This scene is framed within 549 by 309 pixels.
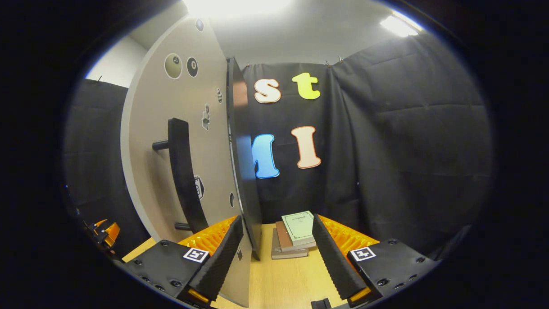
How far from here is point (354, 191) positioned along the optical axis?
20.8 centimetres

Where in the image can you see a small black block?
(321,304)

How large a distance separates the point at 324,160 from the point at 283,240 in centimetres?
14.9

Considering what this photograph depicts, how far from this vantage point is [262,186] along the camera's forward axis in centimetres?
22.0

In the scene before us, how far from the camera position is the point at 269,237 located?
0.17 m

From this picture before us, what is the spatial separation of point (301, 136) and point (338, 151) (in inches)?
2.64

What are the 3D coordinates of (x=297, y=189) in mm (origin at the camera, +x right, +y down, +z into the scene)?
(37, 63, 222)

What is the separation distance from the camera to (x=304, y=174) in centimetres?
22.2

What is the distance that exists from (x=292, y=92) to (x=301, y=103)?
0.03 metres

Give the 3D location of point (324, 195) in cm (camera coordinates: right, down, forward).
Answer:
(8.5, 7.9, 22.4)

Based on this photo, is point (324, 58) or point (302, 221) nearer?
point (302, 221)

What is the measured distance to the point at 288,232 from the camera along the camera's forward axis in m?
0.14

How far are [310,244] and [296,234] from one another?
0.072 feet

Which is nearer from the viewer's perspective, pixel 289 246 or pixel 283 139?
pixel 289 246

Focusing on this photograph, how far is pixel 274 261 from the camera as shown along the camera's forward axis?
0.12 m

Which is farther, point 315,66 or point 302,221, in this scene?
point 315,66

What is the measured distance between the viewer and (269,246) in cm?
14.6

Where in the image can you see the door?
(168, 127)

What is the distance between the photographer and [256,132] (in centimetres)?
22.0
